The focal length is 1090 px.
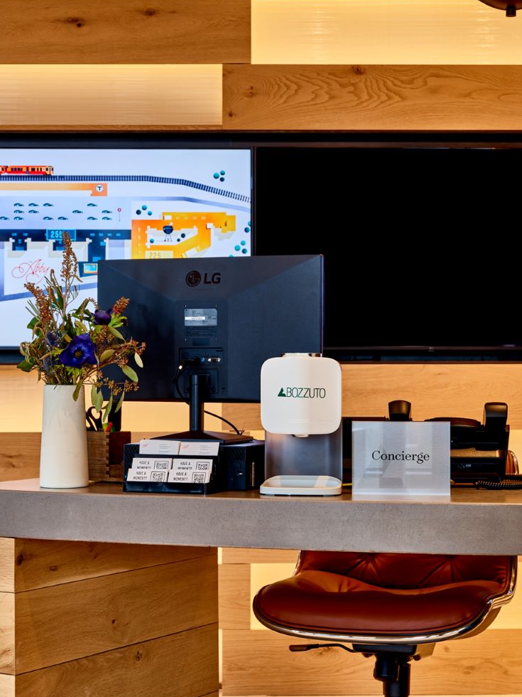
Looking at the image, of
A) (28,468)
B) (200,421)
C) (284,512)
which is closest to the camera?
(284,512)

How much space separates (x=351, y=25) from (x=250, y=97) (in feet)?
1.62

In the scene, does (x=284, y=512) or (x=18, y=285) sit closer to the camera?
(x=284, y=512)

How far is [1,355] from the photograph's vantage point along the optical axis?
13.2ft

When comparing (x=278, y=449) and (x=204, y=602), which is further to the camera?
(x=204, y=602)

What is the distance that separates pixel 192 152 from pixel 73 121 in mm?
464

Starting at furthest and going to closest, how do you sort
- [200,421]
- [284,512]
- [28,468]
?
[28,468]
[200,421]
[284,512]

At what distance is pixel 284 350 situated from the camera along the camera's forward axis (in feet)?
8.36

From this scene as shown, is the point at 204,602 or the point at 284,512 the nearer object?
the point at 284,512

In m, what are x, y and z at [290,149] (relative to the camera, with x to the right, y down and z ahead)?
(0.11, -0.73, 4.12)

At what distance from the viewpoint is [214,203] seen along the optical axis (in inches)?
161

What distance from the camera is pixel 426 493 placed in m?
2.27

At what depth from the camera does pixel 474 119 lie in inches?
164

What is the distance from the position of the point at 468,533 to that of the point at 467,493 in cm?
26

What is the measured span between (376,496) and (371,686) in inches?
77.2

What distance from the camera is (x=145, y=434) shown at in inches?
157

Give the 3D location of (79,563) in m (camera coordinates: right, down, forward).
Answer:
(-0.42, 0.50, 2.50)

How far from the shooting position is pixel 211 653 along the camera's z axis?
9.47 ft

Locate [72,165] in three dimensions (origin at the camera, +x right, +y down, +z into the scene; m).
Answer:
(-0.70, -0.67, 4.05)

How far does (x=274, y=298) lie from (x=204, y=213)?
1584 mm

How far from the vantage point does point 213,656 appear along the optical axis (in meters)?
2.89

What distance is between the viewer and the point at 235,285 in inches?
102

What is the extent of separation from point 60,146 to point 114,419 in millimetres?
1677
